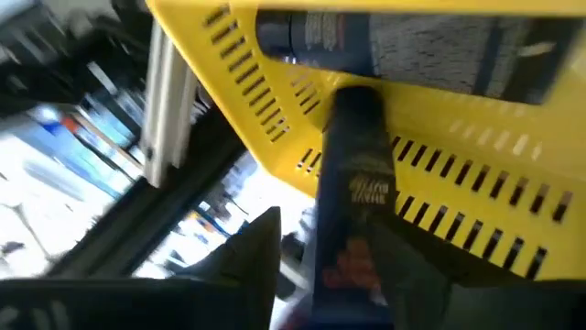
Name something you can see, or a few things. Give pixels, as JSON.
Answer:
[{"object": "yellow basket", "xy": [476, 247]}, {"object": "dark tube", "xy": [352, 211]}]

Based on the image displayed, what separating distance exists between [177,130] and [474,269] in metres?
0.165

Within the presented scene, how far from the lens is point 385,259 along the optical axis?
0.294 feet

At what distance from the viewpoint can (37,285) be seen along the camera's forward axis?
0.036 meters

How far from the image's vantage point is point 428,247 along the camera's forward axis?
72 millimetres

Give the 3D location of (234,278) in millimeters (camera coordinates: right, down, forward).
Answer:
(-12, 22, 58)

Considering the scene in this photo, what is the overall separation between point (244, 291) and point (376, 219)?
5.2 centimetres

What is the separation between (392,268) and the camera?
8.5cm

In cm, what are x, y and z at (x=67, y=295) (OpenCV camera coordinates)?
(-2.8, 1.5, 3.6)

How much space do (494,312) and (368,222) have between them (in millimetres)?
56

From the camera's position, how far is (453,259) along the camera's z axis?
6.6 cm

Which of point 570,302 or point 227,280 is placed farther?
point 227,280

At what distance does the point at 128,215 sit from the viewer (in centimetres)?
18.1

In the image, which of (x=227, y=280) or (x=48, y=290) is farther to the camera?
(x=227, y=280)

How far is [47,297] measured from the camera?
0.118ft

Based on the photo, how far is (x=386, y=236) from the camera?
8.8 cm

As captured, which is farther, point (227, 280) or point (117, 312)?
point (227, 280)

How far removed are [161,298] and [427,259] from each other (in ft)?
0.182
